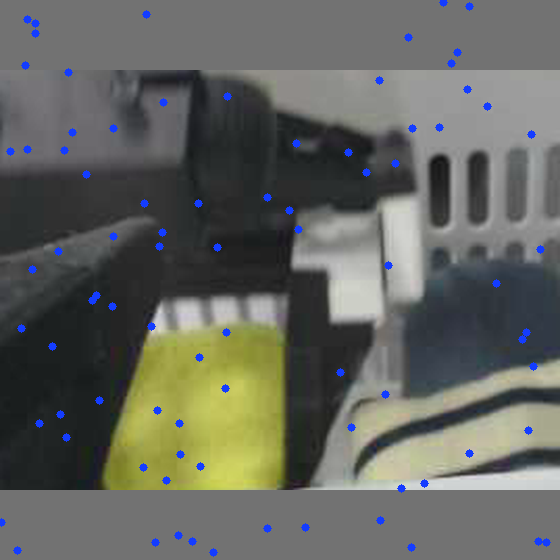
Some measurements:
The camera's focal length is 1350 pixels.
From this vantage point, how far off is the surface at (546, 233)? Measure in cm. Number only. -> 48
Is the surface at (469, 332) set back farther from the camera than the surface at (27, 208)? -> Yes
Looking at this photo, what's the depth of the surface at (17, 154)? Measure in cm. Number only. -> 30
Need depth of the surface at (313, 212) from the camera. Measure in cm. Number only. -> 35
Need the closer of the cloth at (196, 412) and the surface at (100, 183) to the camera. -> surface at (100, 183)
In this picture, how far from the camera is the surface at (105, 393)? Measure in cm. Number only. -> 14
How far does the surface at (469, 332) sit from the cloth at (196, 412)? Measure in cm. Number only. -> 10
